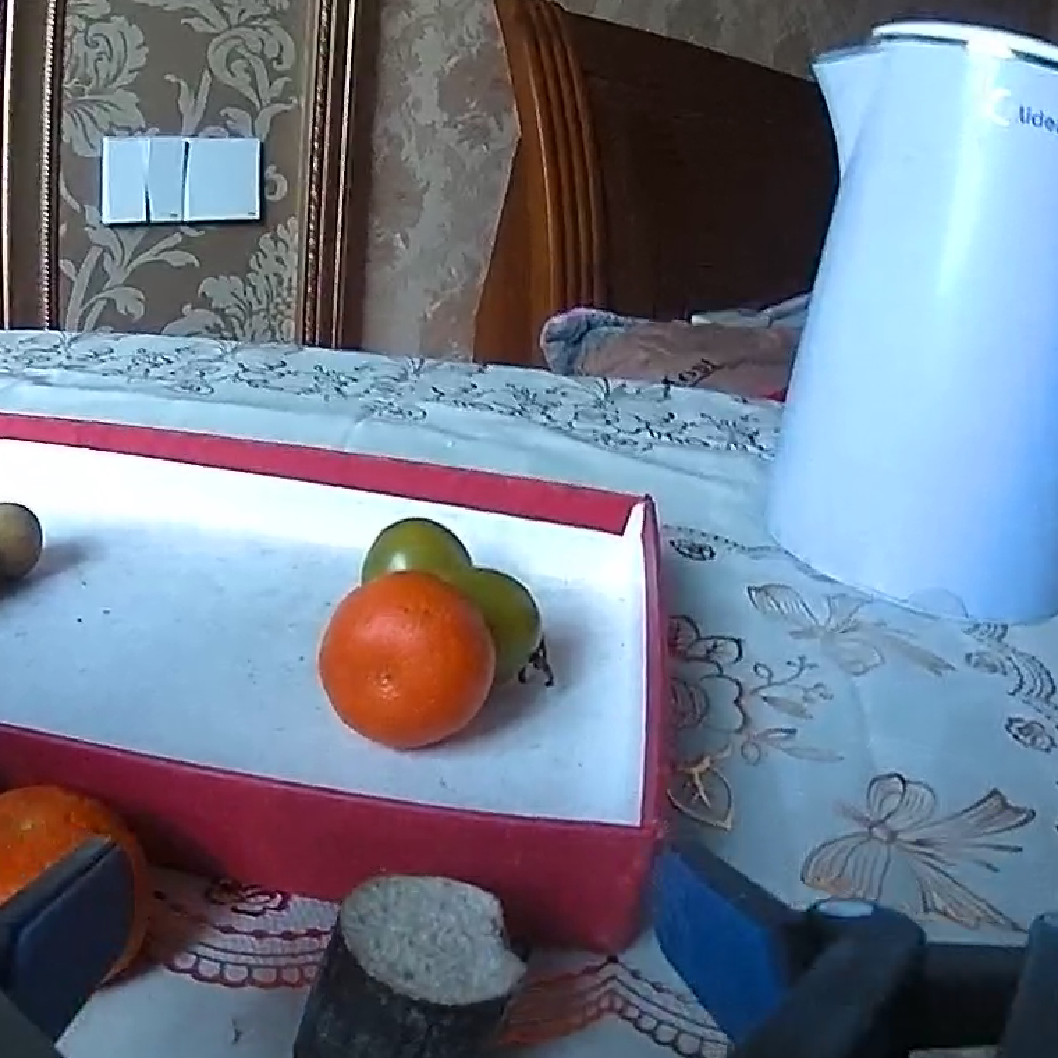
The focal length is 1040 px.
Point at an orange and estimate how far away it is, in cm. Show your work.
Position in the image: (407, 653)
Edges: (367, 581), (446, 738)
Span in the image = √((446 − 367)² + (738 − 581)²) = 176 px
True span ≈ 4.3 cm
Depth = focal length × true span / span in the image = 1040 × 4.3 / 176 = 25.4 cm
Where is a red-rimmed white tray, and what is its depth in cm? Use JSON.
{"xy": [151, 671], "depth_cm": 29.1}
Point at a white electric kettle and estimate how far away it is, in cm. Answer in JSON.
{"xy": [955, 433], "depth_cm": 35.4}
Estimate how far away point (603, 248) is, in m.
1.234
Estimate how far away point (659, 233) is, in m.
1.291
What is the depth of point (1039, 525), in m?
0.357
